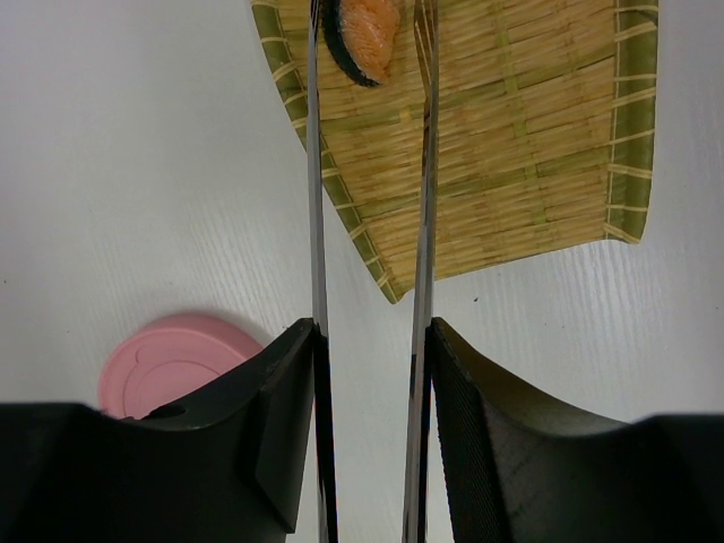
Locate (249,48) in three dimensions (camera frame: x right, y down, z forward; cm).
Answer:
(-6.4, -12.1, 23.7)

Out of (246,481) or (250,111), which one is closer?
(246,481)

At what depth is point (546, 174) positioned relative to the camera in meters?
0.213

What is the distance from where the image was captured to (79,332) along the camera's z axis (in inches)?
11.53

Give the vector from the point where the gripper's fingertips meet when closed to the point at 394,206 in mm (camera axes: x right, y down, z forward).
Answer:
(12, -52, 75)

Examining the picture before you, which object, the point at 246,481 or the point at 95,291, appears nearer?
the point at 246,481

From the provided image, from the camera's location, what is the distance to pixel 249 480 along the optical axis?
0.239 ft

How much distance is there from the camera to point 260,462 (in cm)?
7.9

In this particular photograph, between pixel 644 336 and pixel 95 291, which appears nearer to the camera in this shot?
pixel 644 336

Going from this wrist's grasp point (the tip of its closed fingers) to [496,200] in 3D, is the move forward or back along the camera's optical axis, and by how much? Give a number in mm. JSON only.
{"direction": "forward", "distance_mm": 70}

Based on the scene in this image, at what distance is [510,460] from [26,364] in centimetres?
35.7

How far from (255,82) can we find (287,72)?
0.044 meters

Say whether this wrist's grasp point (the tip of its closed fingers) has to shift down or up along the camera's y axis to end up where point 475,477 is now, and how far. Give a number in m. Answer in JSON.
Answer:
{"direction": "down", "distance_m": 0.019}

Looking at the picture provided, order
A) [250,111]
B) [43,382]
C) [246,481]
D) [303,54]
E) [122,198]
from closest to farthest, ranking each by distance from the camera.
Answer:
[246,481]
[303,54]
[250,111]
[122,198]
[43,382]

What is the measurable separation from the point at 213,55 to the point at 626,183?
221 mm

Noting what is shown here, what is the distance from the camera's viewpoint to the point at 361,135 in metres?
0.220

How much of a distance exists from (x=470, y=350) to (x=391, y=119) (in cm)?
14.7

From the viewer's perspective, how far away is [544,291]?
0.249 metres

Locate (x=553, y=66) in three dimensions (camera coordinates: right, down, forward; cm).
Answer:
(8.8, -9.7, 20.6)

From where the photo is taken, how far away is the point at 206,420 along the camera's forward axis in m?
0.066

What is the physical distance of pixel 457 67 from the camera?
0.219 metres

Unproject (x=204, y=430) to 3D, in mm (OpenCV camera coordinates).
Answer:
(-21, 20, 56)

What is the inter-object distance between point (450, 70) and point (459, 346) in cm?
16.0

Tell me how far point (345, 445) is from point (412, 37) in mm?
243

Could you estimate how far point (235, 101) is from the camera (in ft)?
0.801

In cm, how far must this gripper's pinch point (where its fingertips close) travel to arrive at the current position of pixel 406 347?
12.3

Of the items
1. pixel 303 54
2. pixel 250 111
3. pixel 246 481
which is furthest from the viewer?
pixel 250 111
